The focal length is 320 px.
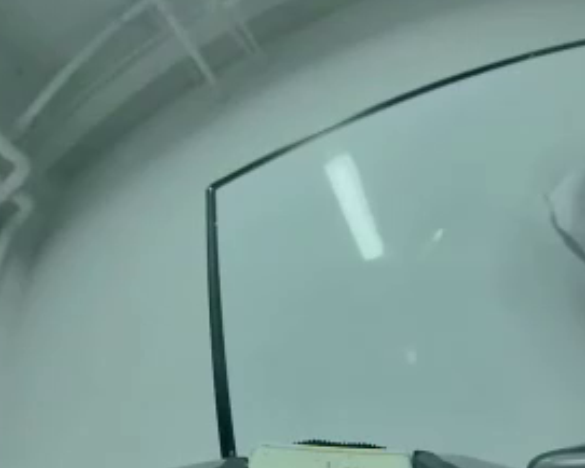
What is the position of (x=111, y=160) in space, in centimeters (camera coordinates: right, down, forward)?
(-106.1, -45.8, 184.2)

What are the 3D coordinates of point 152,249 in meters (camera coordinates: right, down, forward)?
(-0.501, 0.043, 1.136)

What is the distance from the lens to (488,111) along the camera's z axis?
16.68 inches

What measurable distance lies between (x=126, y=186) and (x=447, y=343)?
1.607 meters

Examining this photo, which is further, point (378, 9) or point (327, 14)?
point (327, 14)

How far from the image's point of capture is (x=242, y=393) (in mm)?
330

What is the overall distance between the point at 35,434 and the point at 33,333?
0.502m

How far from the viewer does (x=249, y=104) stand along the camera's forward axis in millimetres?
1420

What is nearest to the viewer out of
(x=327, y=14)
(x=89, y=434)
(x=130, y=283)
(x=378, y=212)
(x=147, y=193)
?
(x=378, y=212)

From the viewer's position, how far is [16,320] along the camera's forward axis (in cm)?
141.8

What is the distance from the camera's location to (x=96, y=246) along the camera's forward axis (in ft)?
4.449

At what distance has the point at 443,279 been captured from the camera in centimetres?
31.4

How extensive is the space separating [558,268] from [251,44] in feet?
5.852

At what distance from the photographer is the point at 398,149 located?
1.463ft

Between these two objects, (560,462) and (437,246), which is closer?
(560,462)

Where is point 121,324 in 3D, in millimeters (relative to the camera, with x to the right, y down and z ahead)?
(-569, 281, 995)

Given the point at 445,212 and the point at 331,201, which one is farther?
the point at 331,201

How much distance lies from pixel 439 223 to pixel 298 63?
4.447 feet

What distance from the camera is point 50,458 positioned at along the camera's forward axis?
0.832 meters

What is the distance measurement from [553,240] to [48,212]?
2.449m

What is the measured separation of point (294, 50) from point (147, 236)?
112.6 centimetres

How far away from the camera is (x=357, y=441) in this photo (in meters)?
0.255

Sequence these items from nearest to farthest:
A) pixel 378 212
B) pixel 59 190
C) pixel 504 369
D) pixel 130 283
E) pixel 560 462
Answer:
pixel 560 462
pixel 504 369
pixel 378 212
pixel 130 283
pixel 59 190
